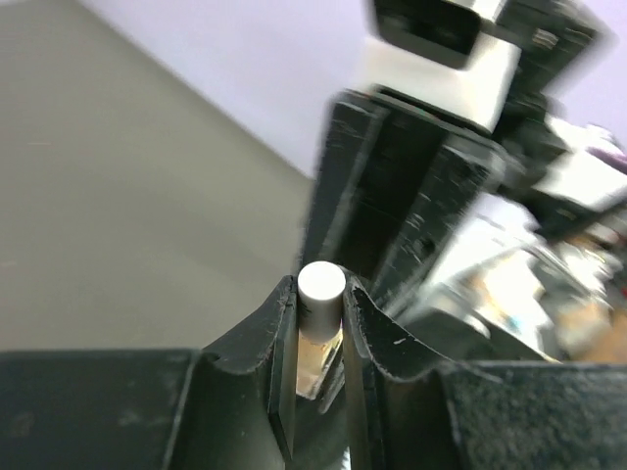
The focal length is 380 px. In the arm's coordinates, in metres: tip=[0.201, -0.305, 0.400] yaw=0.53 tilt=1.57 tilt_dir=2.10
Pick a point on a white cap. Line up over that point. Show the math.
White cap: pixel (322, 286)
Spot straight below the gripper: (136, 450)
Gap right in the picture ≈ -0.008 m, after correcting for the viewing angle (in raw pixels, the point is right of the landing spot)
Gap up in the picture ≈ -0.012 m, after correcting for the viewing angle (in raw pixels, the point is above the landing spot)
Picture right, in the arm's axes = (cos(yaw), sin(yaw)) = (cos(0.53), sin(0.53)) = (0.863, 0.506)
Picture up, in the arm's axes = (-sin(yaw), cos(yaw)) = (-0.506, 0.863)
Move = gap right * picture right + gap up * picture up = -0.008 * (0.863, 0.506) + (-0.012) * (-0.506, 0.863) = (-0.001, -0.014) m
Target = tip + move = (0.201, -0.305) + (-0.001, -0.014) = (0.200, -0.319) m
Distance to move = sqrt((-0.001)^2 + (-0.014)^2) = 0.014 m
Lined up before the move (within 0.02 m)? 0.014 < 0.02, so yes
